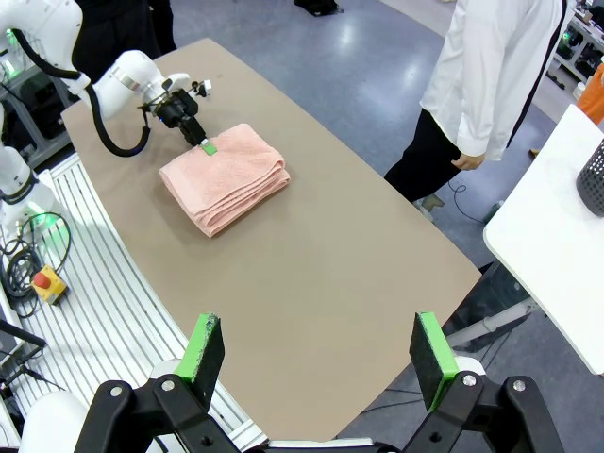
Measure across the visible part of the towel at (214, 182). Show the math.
True size ~ 24.4 cm
Endpoints: (180, 206), (269, 145)
Size in pixels = sqrt((269 - 180)**2 + (206 - 145)**2) = 108 px
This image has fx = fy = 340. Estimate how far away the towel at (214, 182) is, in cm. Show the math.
Depth = focal length * true size / size in pixels = 340 * 24.4 / 108 = 76.8 cm
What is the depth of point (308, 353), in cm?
63.0
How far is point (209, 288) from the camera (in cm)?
67.2
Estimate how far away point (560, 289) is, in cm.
75.1
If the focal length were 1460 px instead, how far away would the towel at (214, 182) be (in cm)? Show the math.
Depth = focal length * true size / size in pixels = 1460 * 24.4 / 108 = 329.9 cm
